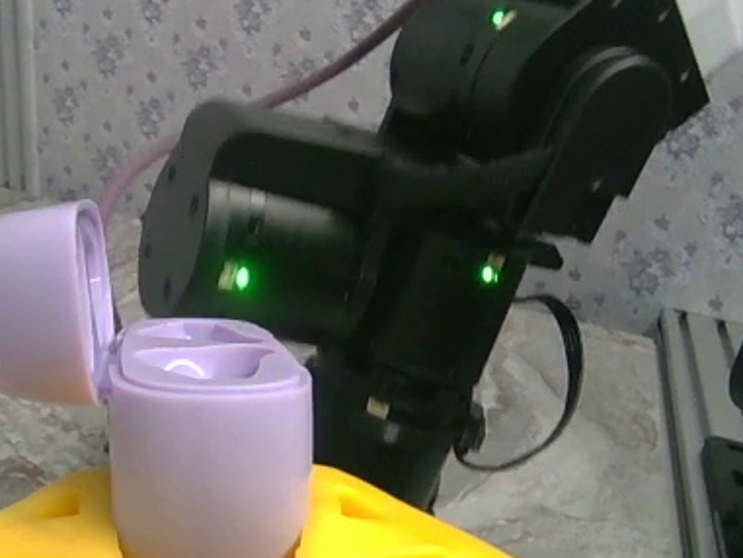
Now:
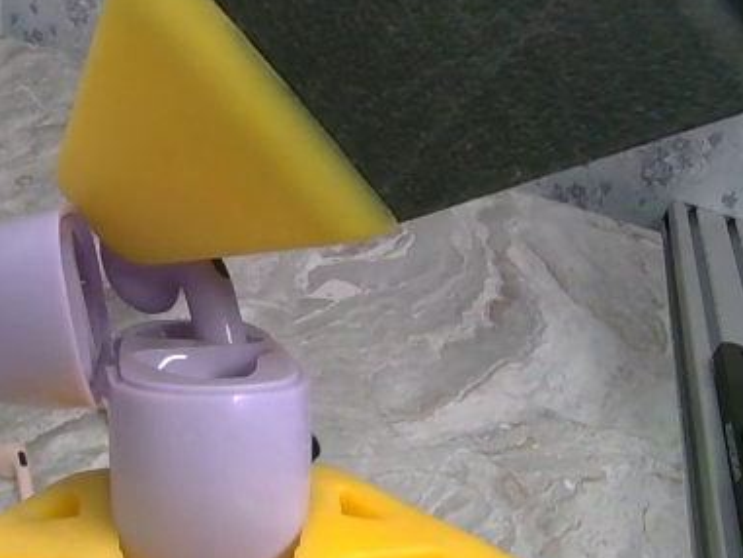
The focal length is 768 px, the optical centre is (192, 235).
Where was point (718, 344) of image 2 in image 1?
[706, 438]
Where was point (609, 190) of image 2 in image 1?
[602, 301]
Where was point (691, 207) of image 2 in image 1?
[681, 313]
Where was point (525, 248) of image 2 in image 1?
[520, 360]
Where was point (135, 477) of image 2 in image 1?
moved
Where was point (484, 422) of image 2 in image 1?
[482, 519]
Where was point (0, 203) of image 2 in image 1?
hidden
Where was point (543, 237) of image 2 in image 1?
[537, 348]
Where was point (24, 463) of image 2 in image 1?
out of view
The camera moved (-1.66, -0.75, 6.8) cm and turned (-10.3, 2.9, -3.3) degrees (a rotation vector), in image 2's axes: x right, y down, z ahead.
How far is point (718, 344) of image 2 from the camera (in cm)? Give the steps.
In image 1: (706, 438)
Lens distortion: too large to triangulate
Depth by eye: about 47.1 cm
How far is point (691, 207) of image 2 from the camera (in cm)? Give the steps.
In image 1: (681, 313)
Lens distortion: small
Corrected for the turn = (681, 313) rotated by (10.3, -2.9, 3.3) degrees = (625, 200)
Shift in x = 625 - 691 = -66 px
Pixels from centre = 625 - 192 = 433 px
Depth = (focal length * move right - pixels from centre * move ahead) / shift = (768 * (-1.66) - 433 * 6.8) / (-66) = (-1274.88 - 2944.4) / (-66) = -4219.28 / (-66) = 63.9 cm
